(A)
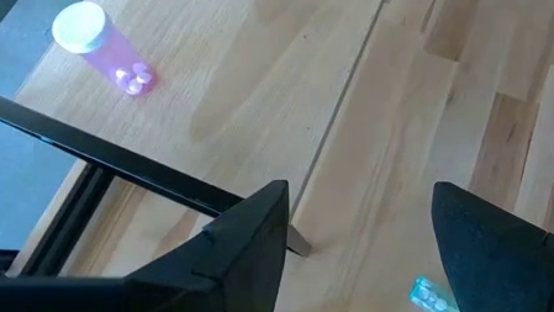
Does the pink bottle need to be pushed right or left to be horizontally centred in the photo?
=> right
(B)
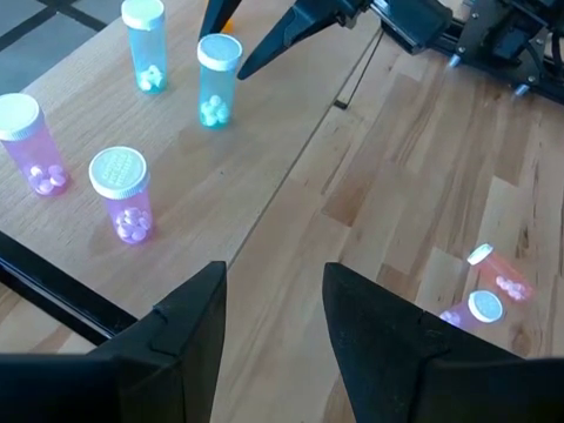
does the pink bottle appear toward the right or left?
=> left
